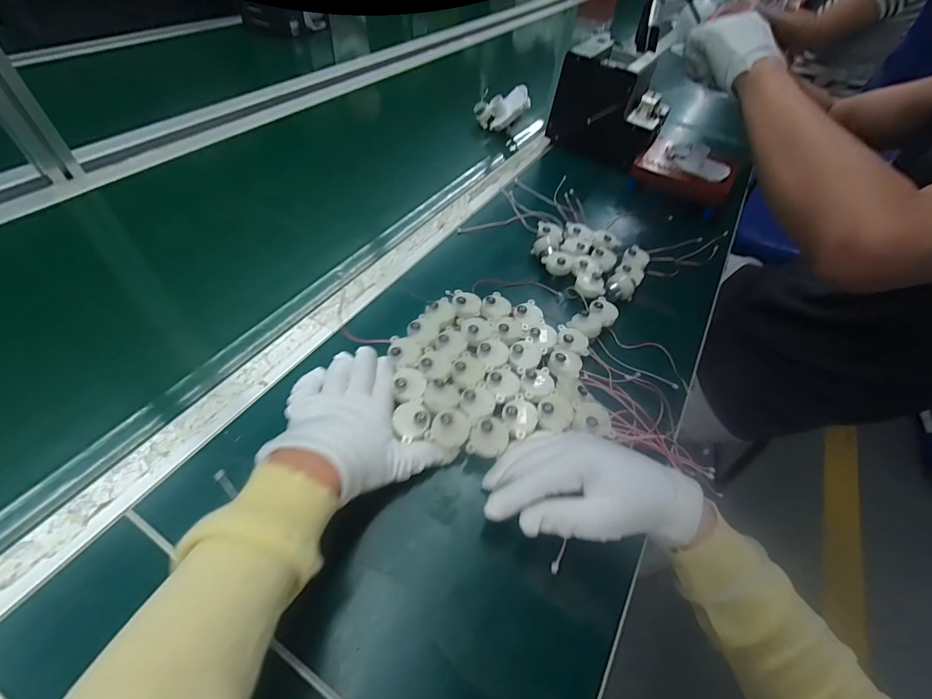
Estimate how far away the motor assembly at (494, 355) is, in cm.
39.6
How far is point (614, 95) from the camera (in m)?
0.657
